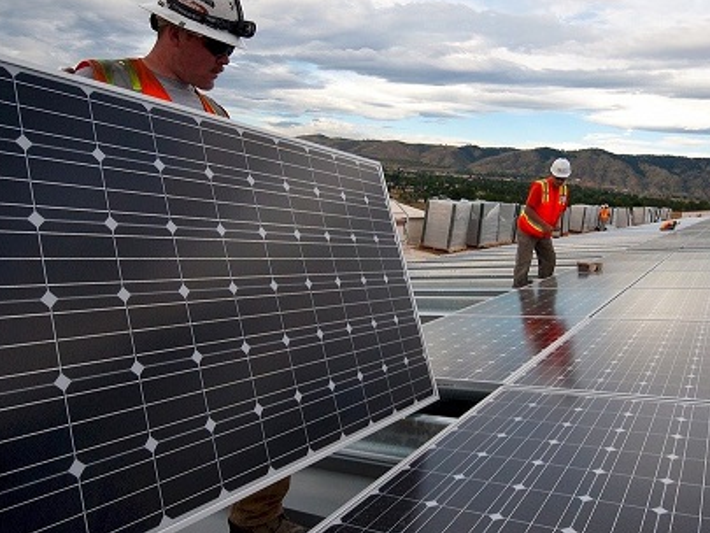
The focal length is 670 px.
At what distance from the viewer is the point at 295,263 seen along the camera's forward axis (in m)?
3.38

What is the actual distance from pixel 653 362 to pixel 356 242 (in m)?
2.38

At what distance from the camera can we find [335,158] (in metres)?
4.11

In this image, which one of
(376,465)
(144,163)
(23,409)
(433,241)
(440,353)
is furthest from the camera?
(433,241)

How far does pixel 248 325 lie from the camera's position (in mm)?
2916

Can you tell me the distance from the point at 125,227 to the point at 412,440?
2183 millimetres

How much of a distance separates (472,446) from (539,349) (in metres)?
2.45

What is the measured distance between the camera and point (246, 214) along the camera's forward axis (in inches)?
123

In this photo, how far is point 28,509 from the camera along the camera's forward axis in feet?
6.31

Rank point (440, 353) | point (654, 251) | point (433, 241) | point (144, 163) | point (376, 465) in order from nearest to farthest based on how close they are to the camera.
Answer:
point (144, 163), point (376, 465), point (440, 353), point (654, 251), point (433, 241)

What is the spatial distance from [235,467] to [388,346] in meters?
1.51

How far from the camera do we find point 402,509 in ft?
8.19

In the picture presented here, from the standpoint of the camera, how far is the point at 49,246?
2.22 m

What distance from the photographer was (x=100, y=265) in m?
2.34

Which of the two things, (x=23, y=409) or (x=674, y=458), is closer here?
(x=23, y=409)

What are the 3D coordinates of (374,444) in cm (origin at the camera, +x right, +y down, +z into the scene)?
(11, 105, 394)

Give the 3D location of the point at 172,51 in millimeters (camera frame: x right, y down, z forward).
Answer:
(-1060, -1250, 3949)

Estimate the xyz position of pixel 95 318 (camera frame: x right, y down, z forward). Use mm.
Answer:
(-875, 175, 2284)

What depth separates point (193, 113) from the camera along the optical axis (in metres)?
2.98

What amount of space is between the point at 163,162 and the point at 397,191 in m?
52.0

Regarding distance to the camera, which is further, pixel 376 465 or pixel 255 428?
pixel 376 465

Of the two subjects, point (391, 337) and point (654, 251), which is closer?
point (391, 337)

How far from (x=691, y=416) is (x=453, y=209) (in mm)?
27172
